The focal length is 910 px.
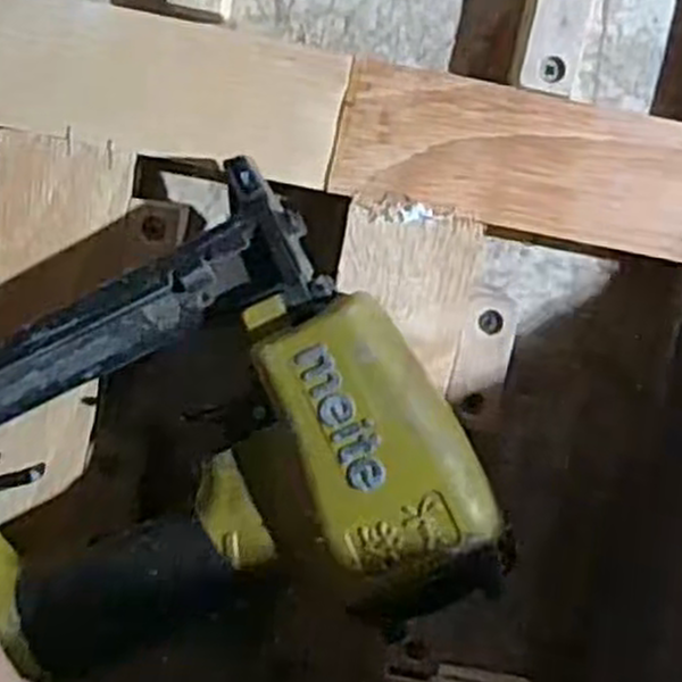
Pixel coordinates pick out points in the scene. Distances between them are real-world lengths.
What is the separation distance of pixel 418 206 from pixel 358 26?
0.075 m

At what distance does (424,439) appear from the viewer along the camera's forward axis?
291 mm

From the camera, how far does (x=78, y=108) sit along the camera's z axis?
1.081 feet

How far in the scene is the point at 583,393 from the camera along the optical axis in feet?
1.215

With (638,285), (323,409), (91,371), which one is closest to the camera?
(323,409)

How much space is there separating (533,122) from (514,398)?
0.371 feet

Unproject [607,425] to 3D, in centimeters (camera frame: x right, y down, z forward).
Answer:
(10.7, 3.3, 37.0)

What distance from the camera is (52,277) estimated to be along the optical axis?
341mm

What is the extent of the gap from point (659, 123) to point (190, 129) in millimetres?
175

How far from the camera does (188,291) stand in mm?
311

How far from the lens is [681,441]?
1.189ft

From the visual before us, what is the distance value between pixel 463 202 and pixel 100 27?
0.152 metres

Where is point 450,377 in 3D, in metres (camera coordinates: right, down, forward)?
(0.042, 0.014, 0.349)

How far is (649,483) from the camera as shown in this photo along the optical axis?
0.369m

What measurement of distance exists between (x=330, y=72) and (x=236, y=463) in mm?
144

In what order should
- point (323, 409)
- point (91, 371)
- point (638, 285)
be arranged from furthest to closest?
point (638, 285) > point (91, 371) > point (323, 409)

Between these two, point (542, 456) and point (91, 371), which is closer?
point (91, 371)

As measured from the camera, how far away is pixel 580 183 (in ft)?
1.102

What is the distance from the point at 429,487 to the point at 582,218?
0.121 m

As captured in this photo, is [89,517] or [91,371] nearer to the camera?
[91,371]

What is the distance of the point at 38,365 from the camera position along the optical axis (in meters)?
0.319

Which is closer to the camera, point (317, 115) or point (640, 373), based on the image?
point (317, 115)

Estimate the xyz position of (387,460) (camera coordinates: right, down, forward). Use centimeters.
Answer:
(1.4, 3.7, 29.0)
